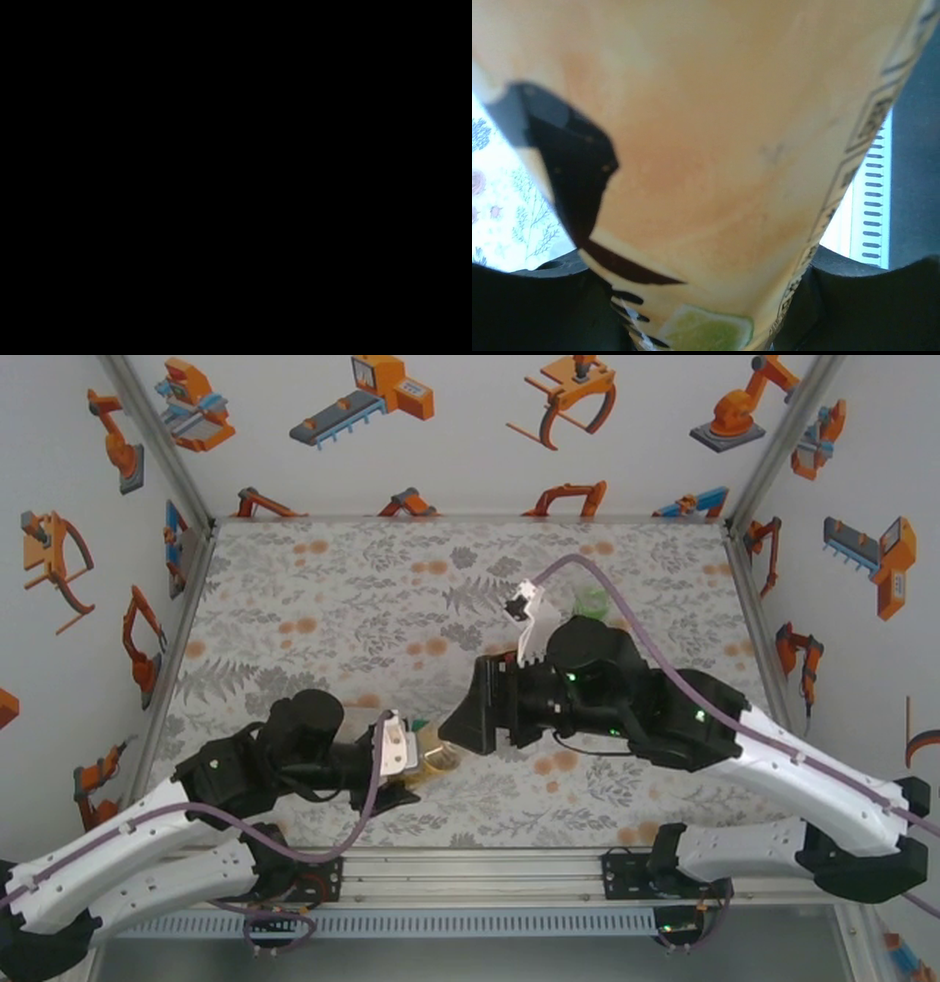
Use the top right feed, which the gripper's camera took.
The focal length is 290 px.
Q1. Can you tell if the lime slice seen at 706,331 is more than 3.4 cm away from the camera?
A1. yes

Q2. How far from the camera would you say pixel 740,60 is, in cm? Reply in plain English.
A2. In camera coordinates, pixel 740,60 has a depth of 4 cm.

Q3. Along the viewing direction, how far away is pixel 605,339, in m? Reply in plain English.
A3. From the lens, pixel 605,339 is about 0.08 m away.

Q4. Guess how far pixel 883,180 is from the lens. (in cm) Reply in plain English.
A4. Pixel 883,180 has a depth from the camera of 32 cm.

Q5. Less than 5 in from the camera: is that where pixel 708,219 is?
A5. yes

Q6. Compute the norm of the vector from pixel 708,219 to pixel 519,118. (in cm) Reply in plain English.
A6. As the crow flies, pixel 708,219 to pixel 519,118 is 4 cm.

